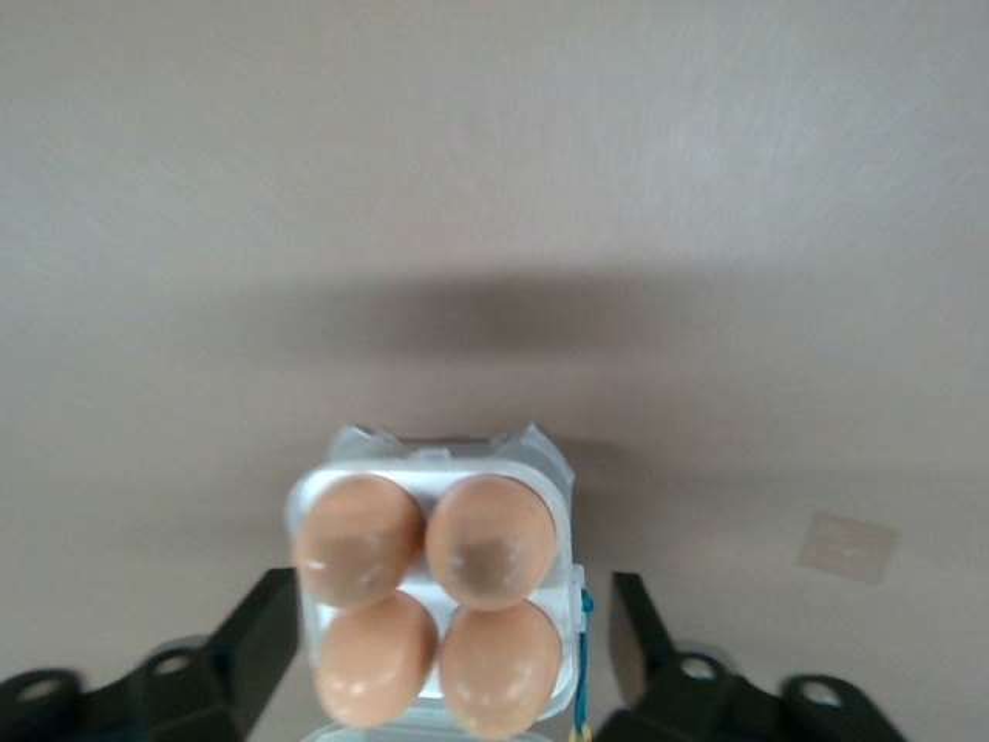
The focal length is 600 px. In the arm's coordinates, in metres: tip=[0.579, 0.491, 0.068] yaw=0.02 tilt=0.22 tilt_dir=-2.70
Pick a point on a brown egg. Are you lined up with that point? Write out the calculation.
Brown egg: at (492, 534)
Going straight down, the gripper lands at: (474, 558)
Gap right in the image ≈ 0.004 m
Gap up in the image ≈ 0.006 m
Image right, in the arm's axes = (cos(yaw), sin(yaw)) = (cos(0.02), sin(0.02)) = (1.000, 0.020)
Image up, in the arm's axes = (-sin(yaw), cos(yaw)) = (-0.020, 1.000)
Move = gap right × image right + gap up × image up = 0.004 × (1.000, 0.020) + 0.006 × (-0.020, 1.000) = (0.004, 0.006) m
Goal = tip + move = (0.579, 0.491) + (0.004, 0.006) = (0.583, 0.497) m
Length of the move = √(0.004² + 0.006²) = 0.007 m
Lined up (within 0.02 m)? 0.007 < 0.02, so yes
